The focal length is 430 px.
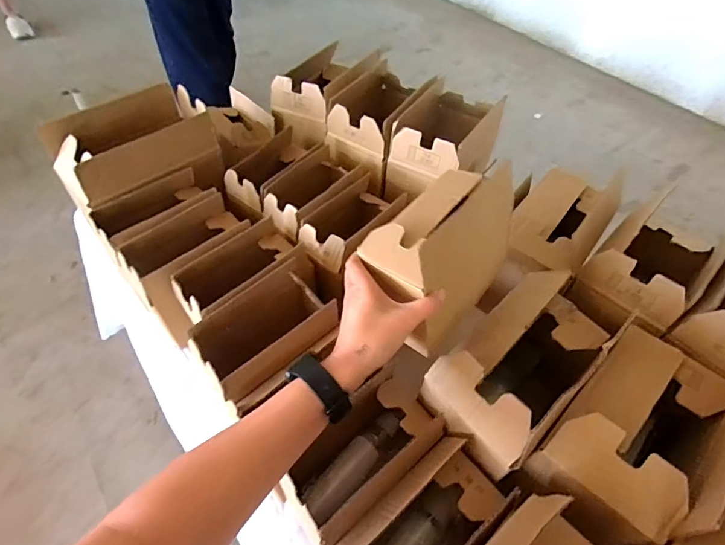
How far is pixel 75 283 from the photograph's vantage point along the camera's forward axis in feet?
5.288

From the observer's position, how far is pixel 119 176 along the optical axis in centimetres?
67.9

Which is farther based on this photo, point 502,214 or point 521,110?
point 521,110

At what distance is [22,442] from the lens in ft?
3.985

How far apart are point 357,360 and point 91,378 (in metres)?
1.292

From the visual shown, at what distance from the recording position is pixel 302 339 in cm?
52.8

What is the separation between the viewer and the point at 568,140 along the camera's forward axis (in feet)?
7.806

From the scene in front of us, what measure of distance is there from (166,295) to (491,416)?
44.8cm

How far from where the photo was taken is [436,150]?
71.0 cm

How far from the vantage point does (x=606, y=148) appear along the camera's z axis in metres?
2.349

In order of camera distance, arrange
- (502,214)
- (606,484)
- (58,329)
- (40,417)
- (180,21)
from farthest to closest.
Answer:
(180,21)
(58,329)
(40,417)
(502,214)
(606,484)

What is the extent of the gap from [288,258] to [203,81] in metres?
1.635

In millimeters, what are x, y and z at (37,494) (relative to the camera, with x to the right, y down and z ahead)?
(-857, 585, 1126)

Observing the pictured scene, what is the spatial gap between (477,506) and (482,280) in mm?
243

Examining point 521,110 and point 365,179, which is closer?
point 365,179

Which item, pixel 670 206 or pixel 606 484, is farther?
pixel 670 206

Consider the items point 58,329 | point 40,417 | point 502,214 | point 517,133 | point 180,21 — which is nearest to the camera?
point 502,214

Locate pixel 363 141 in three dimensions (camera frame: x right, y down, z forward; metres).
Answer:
(0.003, -0.229, 0.770)

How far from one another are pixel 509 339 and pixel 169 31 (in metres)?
1.793

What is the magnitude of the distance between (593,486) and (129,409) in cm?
124.9

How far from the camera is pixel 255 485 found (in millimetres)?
321

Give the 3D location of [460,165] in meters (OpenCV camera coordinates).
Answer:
(0.159, -0.173, 0.704)

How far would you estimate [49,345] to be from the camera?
1.449 meters
